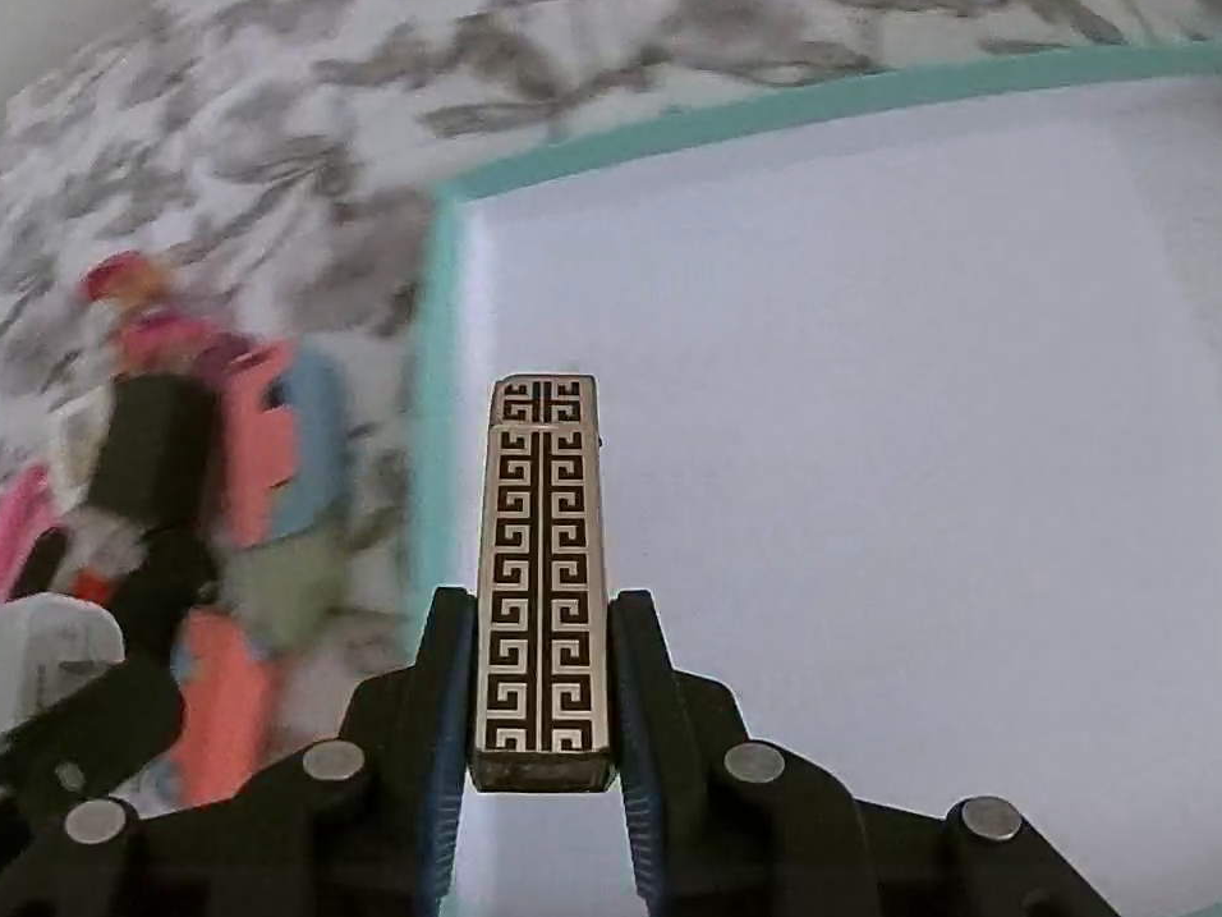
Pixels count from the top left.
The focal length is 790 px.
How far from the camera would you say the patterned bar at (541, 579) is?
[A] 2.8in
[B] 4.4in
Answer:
[B] 4.4in
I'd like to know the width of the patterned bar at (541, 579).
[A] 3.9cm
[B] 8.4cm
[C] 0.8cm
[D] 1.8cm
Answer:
[D] 1.8cm
